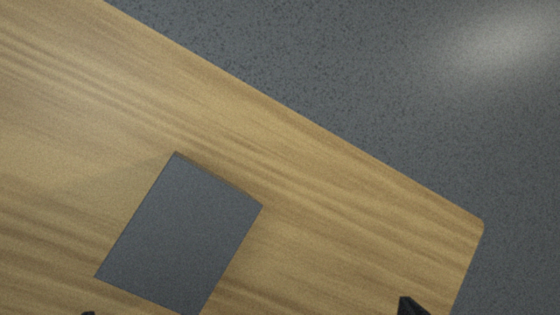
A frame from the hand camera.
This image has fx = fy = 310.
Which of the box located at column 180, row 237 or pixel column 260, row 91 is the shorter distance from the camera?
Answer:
The box located at column 180, row 237.
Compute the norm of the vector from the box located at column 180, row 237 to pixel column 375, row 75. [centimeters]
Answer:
Around 21.2 centimeters.
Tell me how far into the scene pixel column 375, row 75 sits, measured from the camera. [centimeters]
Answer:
Around 27.7 centimeters.
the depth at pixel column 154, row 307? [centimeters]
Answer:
Around 22.9 centimeters.
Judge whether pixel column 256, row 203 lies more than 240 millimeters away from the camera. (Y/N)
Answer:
N.
